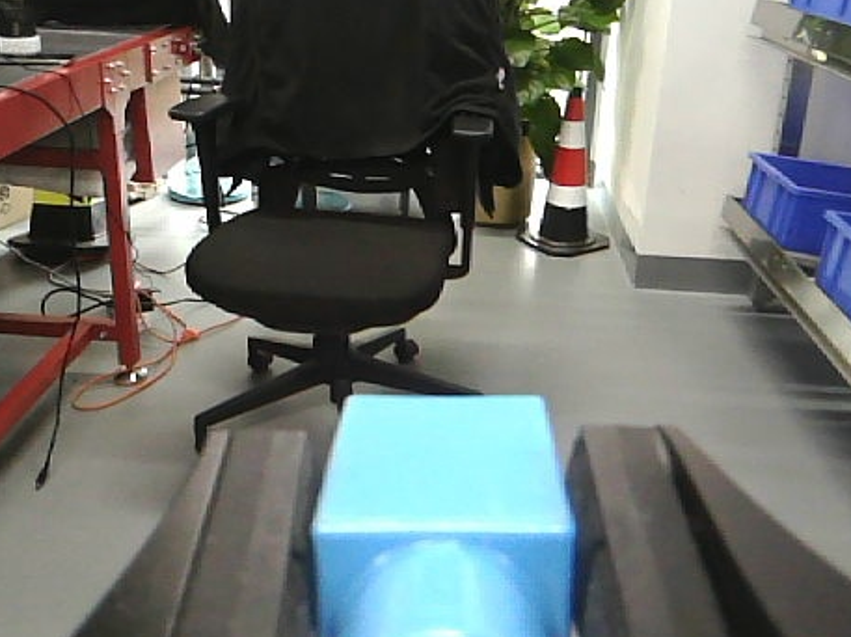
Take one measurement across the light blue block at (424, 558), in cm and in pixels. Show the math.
Actual size: about 2.6 cm
Endpoints: (313, 558), (574, 558)
Size in the image = 574 - 313 = 261 px
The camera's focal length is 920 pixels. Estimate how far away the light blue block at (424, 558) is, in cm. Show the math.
Distance from the camera = focal length * actual size / size in the image = 920 * 2.6 / 261 = 9.2 cm
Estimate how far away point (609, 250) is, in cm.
298.1
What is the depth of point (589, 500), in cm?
9.4
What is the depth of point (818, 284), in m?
1.925
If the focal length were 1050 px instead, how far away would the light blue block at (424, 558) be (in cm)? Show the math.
Distance from the camera = focal length * actual size / size in the image = 1050 * 2.6 / 261 = 10.5 cm
